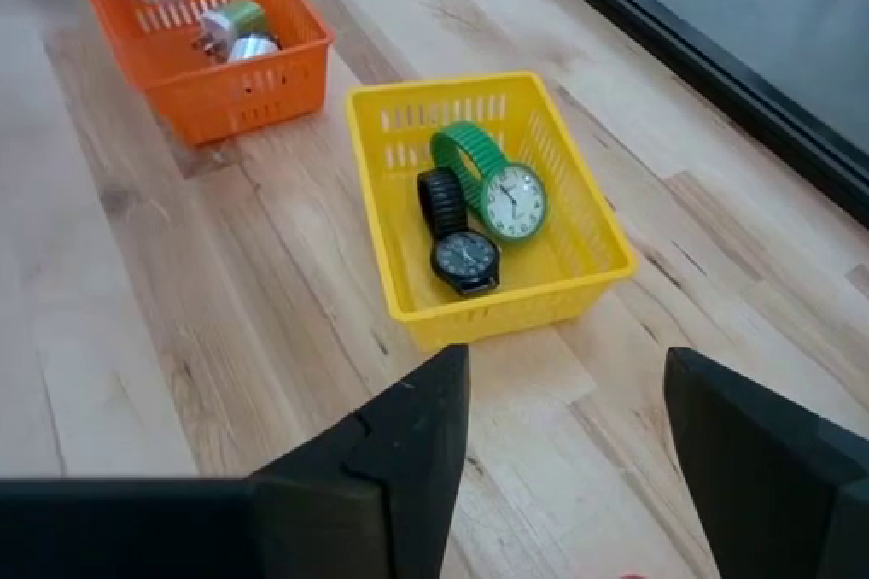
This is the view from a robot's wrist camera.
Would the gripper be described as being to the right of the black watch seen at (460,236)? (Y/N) Y
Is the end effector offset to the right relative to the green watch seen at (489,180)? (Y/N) Y
